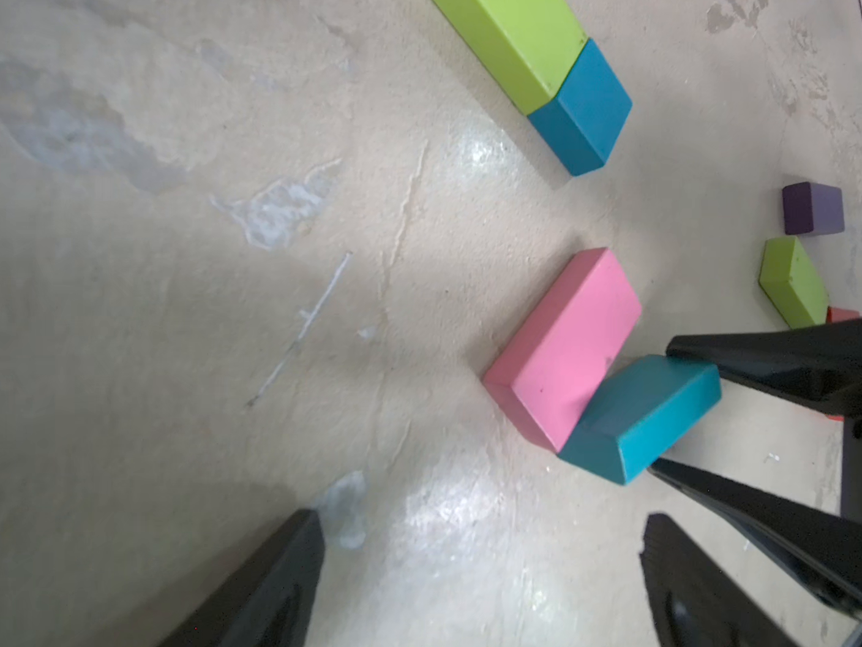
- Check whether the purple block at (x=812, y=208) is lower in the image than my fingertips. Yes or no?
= No
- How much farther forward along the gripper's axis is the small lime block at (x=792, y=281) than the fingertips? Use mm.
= 143
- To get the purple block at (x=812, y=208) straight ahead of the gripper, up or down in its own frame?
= up
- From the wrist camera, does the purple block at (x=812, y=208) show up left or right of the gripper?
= right
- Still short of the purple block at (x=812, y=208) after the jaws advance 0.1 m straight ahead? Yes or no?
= Yes
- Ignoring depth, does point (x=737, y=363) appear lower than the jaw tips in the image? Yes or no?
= No
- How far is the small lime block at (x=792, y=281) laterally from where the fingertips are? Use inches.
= right 6.6
